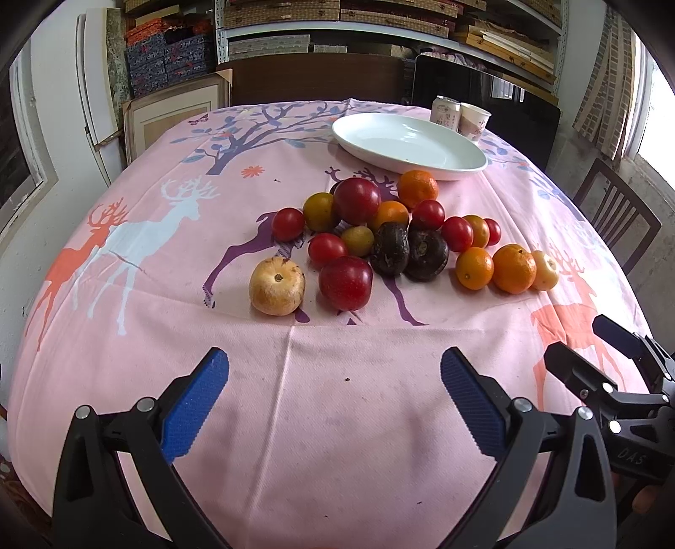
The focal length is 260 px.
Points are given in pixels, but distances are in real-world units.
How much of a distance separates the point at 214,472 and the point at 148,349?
10.2 centimetres

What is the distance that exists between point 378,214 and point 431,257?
6.2cm

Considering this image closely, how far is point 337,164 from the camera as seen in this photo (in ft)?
1.10

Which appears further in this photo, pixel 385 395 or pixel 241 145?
pixel 241 145

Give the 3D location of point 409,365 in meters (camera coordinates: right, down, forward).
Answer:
(0.050, 0.058, 0.161)

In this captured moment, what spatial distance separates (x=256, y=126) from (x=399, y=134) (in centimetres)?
28.3

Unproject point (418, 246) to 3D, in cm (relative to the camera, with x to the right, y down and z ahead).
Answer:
(6.8, -2.5, 20.3)

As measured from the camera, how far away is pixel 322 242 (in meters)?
0.20

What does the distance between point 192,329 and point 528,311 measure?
0.28 metres

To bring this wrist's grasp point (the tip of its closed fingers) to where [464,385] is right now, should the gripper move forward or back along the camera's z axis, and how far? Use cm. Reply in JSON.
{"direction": "back", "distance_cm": 4.5}

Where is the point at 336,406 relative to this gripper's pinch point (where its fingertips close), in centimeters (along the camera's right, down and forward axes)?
(0.2, 4.2, 1.3)

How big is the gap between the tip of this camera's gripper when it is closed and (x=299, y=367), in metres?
0.04

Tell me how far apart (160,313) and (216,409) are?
94mm

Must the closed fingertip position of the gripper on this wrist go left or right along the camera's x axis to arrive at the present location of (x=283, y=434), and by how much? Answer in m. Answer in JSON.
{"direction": "left", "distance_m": 0.029}

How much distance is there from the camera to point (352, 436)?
13.1 centimetres

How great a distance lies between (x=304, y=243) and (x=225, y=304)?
3.61 inches

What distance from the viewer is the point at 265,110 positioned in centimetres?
52.1

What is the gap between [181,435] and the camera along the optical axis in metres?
0.06

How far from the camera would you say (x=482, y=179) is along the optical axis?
347mm

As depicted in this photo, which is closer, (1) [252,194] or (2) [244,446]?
(2) [244,446]

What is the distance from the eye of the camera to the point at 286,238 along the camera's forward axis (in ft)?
0.74

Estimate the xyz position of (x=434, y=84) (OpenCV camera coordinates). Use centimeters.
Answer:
(119.6, -231.1, 228.7)

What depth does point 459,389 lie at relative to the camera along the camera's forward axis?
0.09 meters

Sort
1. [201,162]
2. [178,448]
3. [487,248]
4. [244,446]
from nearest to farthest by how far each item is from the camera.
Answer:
[178,448] < [244,446] < [487,248] < [201,162]

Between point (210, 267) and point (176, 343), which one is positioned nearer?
point (176, 343)

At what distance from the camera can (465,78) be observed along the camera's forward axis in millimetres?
1828

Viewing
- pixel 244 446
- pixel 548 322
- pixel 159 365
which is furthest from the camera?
pixel 548 322
